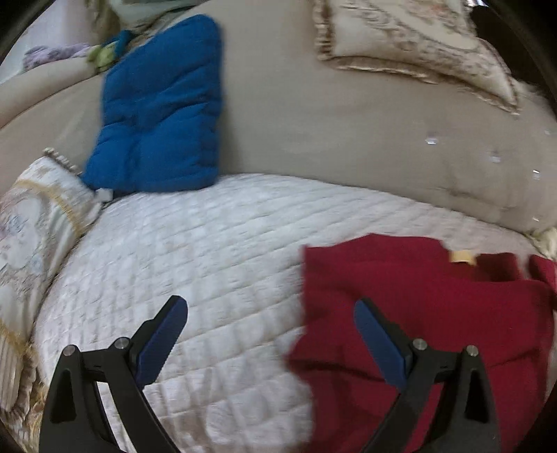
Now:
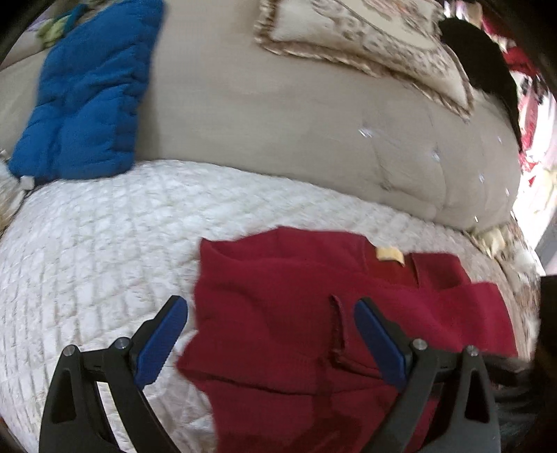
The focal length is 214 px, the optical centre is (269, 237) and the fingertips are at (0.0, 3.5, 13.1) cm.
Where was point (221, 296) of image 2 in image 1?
[328, 293]
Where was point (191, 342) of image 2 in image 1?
[301, 337]
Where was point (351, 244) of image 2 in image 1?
[429, 248]
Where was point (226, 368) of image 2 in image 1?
[334, 356]
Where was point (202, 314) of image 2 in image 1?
[310, 312]
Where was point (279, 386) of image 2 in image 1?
[377, 372]
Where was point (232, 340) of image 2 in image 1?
[339, 332]
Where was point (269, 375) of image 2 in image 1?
[369, 365]
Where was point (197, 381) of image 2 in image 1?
[303, 371]
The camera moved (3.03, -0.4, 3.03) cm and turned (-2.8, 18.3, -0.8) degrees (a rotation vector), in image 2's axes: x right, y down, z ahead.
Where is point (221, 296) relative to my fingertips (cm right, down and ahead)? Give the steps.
Same point in image 1: (328, 293)
Lens distortion: too large to triangulate
Depth ≈ 16.6 cm
Right of the camera ≈ -3.9 cm
Down from the camera ≈ 4.7 cm
From the fingertips = (right, down, depth) − fingertips = (-3.9, 4.7, 16.6) − (0.0, 3.5, 13.1) = (-3.9, 1.2, 3.5) cm
Is that point where the fingertips would close? no
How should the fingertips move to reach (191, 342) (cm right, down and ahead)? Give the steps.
Same point in image 1: (301, 337)
Lens distortion: too large to triangulate
Depth ≈ 13.5 cm
Right of the camera ≈ -5.7 cm
Down from the camera ≈ 7.6 cm
From the fingertips = (right, down, depth) − fingertips = (-5.7, 7.6, 13.5) − (0.0, 3.5, 13.1) = (-5.7, 4.1, 0.4) cm
Is that point where the fingertips would close? no
